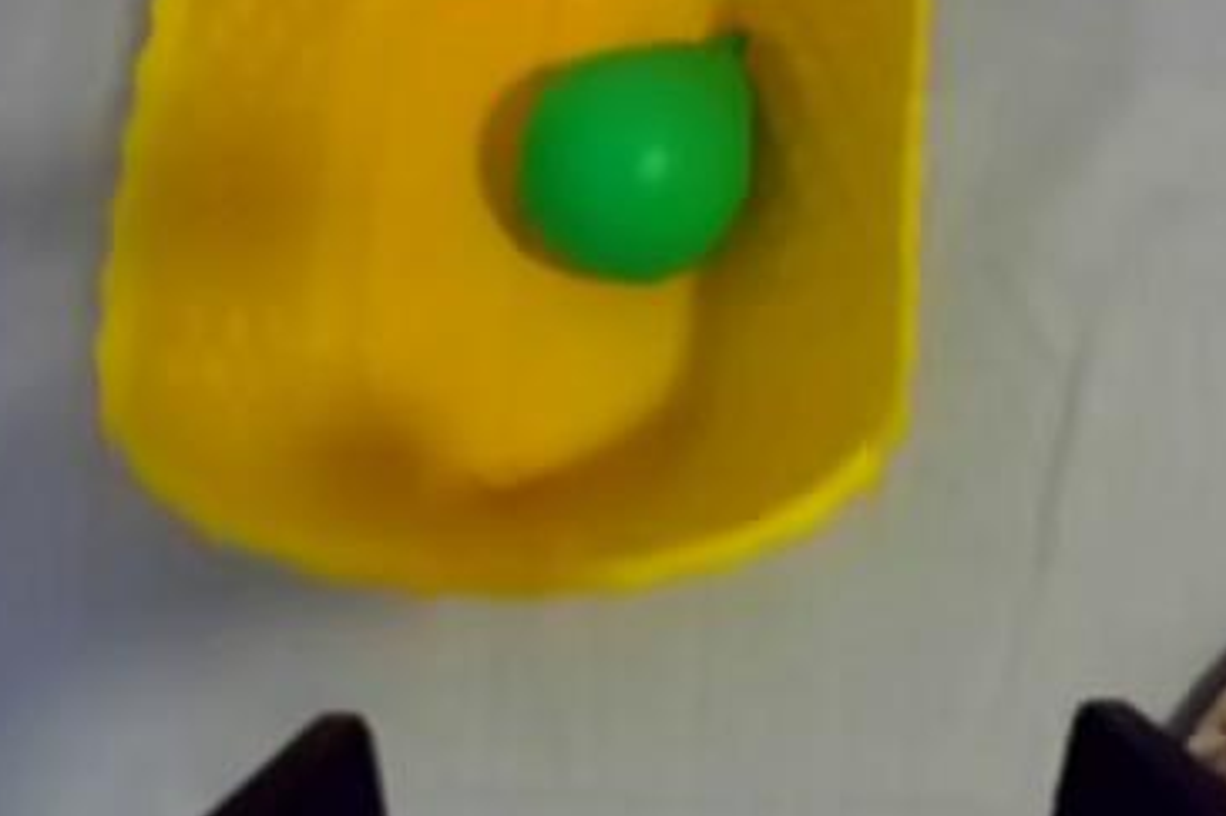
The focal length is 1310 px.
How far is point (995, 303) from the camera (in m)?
0.427
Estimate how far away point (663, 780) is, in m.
0.412
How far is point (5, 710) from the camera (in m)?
0.394
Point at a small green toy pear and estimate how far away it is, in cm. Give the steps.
Position in the image: (636, 159)
Edge pixels: (517, 178), (751, 151)
Apparent size = √((751 − 517)² + (178 − 151)²) = 236 px
Actual size ≈ 6.7 cm
Distance from the camera = focal length × actual size ÷ apparent size = 1310 × 6.7 ÷ 236 = 37.2 cm
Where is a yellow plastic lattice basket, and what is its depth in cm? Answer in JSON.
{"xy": [250, 448], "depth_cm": 31.1}
